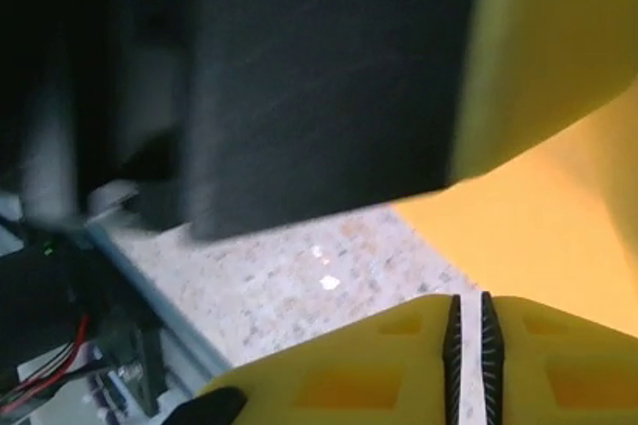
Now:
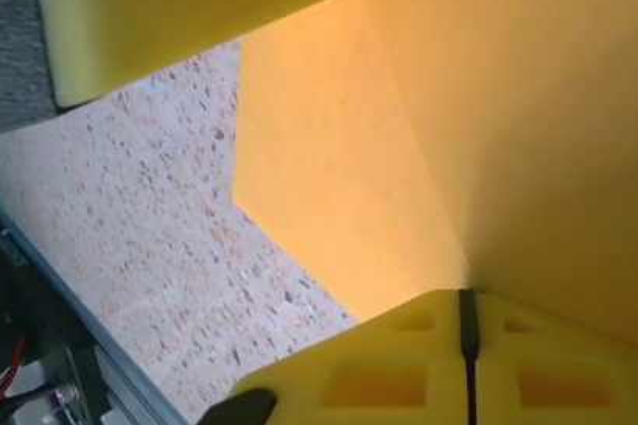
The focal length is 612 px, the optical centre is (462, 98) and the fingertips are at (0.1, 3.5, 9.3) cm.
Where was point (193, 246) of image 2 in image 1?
[317, 239]
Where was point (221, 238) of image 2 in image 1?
[353, 233]
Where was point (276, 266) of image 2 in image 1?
[415, 260]
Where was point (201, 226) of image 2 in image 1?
[333, 221]
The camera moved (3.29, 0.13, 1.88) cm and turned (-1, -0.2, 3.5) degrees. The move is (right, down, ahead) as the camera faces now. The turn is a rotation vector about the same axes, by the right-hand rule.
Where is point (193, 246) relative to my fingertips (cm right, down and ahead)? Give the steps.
In image 1: (317, 239)
Lens distortion: small
Without the rotation = (317, 239) rotated by (1, 0.2, -3.5) degrees = (328, 236)
Disparity in x = 328 - 193 = 135 px
Pixels from centre = 328 - 462 = -134 px
Depth = (focal length * move right - pixels from centre * move ahead) / disparity = (612 * 3.29 - (-134) * 1.88) / 135 = (2013.48 - (-251.92)) / 135 = 2265.4 / 135 = 16.8 cm
Right of the camera = (x - centre x) * depth / focal length = (193 - 462) * 16.8 / 612 = -7.4 cm
Down from the camera = (y - centre y) * depth / focal length = (246 - 98) * 16.8 / 612 = 4.1 cm
From the fingertips = (right, down, depth) - fingertips = (-7.4, 4.1, 16.8) - (0.1, 3.5, 9.3) = (-7.5, 0.6, 7.5) cm
Between the fingers? no
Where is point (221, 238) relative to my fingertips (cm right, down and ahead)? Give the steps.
In image 1: (353, 233)
Lens distortion: small
Without the rotation = (353, 233) rotated by (1, 0.2, -3.5) degrees = (364, 228)
Disparity in x = 364 - 221 = 143 px
Pixels from centre = 364 - 462 = -98 px
Depth = (focal length * move right - pixels from centre * move ahead) / disparity = (612 * 3.29 - (-98) * 1.88) / 143 = (2013.48 - (-184.24)) / 143 = 2197.72 / 143 = 15.4 cm
Right of the camera = (x - centre x) * depth / focal length = (221 - 462) * 15.4 / 612 = -6.1 cm
Down from the camera = (y - centre y) * depth / focal length = (238 - 98) * 15.4 / 612 = 3.5 cm
From the fingertips = (right, down, depth) - fingertips = (-6.1, 3.5, 15.4) - (0.1, 3.5, 9.3) = (-6.2, 0.0, 6.1) cm
Between the fingers? no
